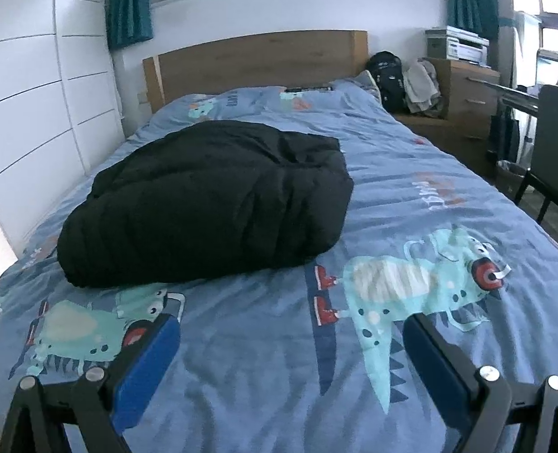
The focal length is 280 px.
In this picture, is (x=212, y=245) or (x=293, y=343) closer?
(x=293, y=343)

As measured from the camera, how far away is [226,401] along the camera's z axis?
0.268 m

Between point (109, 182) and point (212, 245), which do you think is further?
point (109, 182)

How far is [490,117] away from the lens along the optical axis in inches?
55.79

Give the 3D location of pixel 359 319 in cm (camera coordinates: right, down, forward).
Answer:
(10.3, 12.0, 33.8)

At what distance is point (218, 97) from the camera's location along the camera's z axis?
1540 mm

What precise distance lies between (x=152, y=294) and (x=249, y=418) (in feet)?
0.840

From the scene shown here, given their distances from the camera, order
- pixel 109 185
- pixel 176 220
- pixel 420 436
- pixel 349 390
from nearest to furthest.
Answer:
1. pixel 420 436
2. pixel 349 390
3. pixel 176 220
4. pixel 109 185

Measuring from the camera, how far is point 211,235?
379 millimetres

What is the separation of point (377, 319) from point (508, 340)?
0.197 meters

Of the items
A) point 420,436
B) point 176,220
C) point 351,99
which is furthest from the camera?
point 351,99

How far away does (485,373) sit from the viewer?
0.199ft

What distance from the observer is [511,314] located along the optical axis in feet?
0.931

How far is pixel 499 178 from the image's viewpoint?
4.201ft

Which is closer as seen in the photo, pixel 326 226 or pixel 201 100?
pixel 326 226

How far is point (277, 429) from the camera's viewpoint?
0.235 meters

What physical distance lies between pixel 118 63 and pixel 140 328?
7.002ft

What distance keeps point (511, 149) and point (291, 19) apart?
1.666m

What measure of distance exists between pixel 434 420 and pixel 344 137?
0.929 meters

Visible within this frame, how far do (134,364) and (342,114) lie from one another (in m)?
1.405

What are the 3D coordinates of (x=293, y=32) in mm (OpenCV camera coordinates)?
(77, -1277, 1520)

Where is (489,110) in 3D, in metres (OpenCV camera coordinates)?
(1.424, -0.818, 1.391)

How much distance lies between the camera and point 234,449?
219 mm
